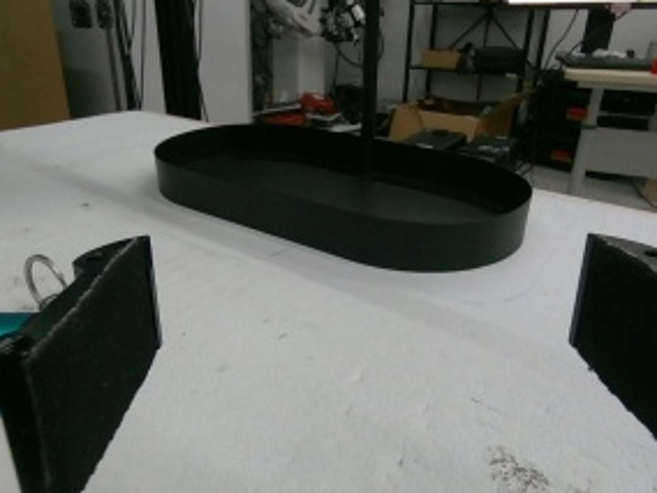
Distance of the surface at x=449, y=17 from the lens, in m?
3.08 m
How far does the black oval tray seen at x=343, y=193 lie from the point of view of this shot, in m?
0.39 m
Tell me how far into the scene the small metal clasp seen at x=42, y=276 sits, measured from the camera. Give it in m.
0.27 m
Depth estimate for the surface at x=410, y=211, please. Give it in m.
0.36 m
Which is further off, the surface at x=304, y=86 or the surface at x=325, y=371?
the surface at x=304, y=86
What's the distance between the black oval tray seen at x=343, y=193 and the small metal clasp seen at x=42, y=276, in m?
0.22 m
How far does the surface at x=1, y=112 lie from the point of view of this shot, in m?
1.81 m
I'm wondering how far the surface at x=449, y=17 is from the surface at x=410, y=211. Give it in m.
3.13 m
